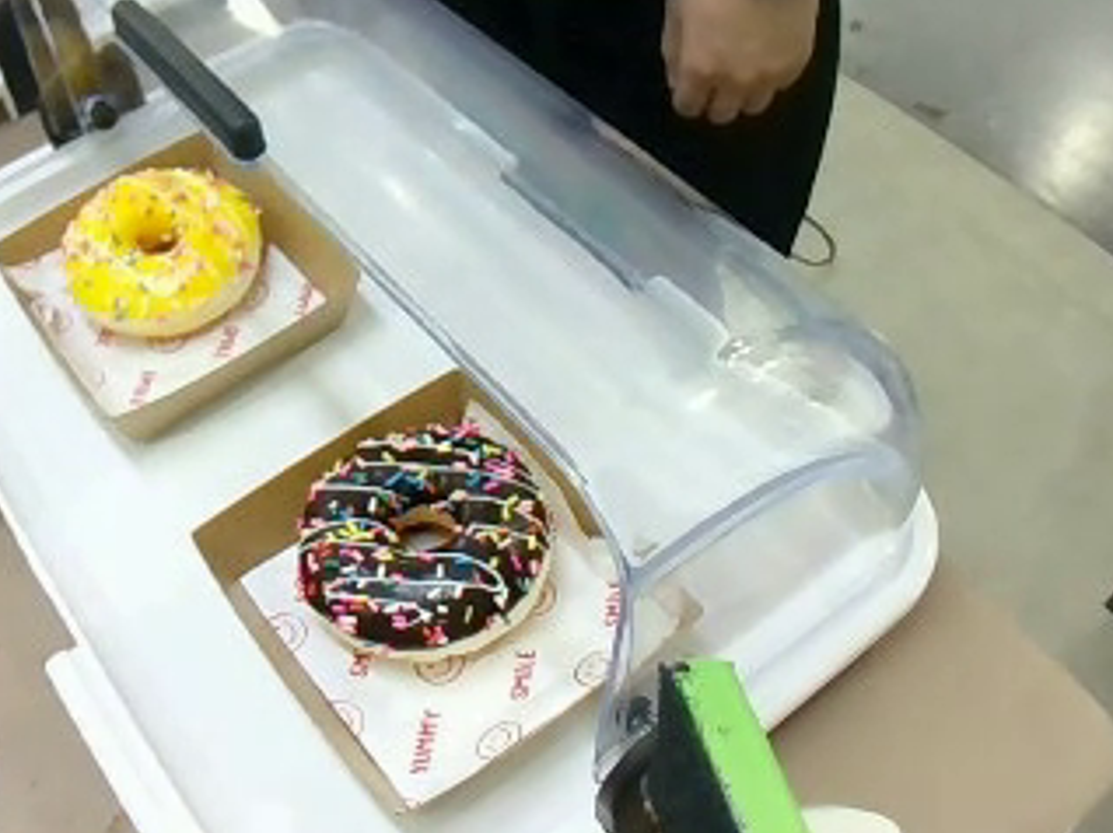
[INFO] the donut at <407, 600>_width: 3.6 inches
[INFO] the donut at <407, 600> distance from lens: 17.1 inches
